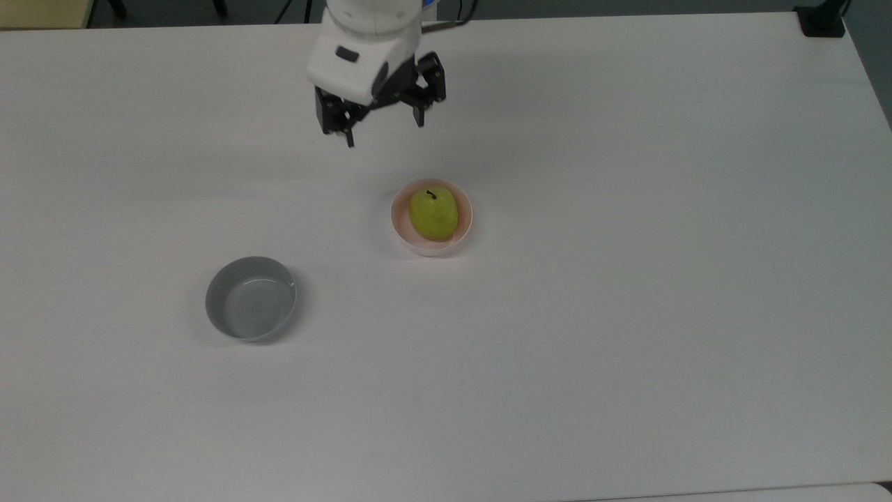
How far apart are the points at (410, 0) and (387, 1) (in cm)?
2.6
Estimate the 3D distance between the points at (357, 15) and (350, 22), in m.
0.01
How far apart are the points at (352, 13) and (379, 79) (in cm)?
6.2
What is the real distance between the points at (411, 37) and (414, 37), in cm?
0.4
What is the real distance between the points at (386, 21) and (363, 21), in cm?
2.0
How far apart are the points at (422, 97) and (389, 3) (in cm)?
19.6
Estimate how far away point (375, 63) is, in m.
0.56
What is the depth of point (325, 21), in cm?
56.5
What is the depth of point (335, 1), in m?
0.54
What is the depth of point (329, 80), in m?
0.56
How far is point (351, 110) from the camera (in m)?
0.70
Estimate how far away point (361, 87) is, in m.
0.56
